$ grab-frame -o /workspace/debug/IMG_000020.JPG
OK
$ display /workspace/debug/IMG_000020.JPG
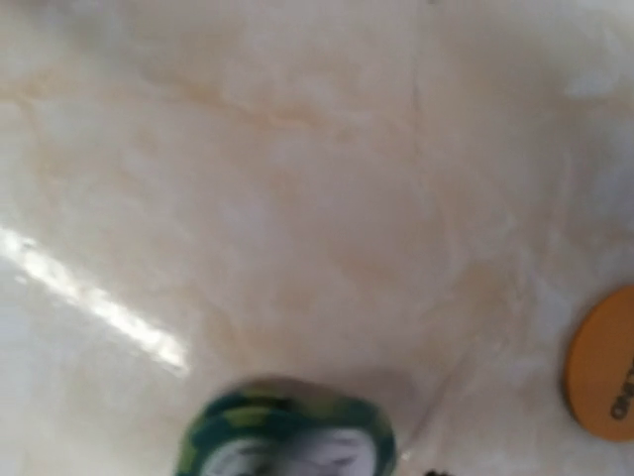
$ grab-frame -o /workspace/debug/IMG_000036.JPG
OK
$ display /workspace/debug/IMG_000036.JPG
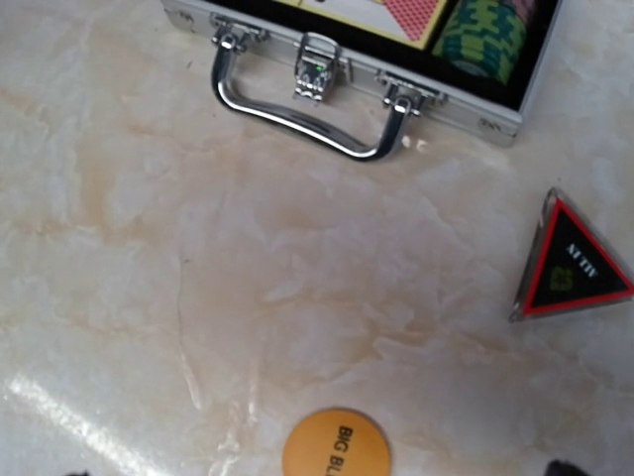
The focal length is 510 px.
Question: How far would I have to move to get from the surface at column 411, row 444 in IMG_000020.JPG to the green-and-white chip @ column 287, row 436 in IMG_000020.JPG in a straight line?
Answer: 4 centimeters

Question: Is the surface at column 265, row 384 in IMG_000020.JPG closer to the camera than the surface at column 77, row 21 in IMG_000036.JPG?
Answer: yes

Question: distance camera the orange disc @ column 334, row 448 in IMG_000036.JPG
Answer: 22 centimeters

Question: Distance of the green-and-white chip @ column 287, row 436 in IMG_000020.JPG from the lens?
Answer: 11 centimeters

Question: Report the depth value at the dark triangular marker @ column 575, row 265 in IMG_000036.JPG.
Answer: 22 centimeters

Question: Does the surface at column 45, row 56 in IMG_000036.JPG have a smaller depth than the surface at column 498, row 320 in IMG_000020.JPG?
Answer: no

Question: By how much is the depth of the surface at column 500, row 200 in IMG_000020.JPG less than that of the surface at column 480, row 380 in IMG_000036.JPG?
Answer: 9 centimeters

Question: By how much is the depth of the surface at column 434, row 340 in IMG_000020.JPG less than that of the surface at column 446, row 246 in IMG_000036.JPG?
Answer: 11 centimeters

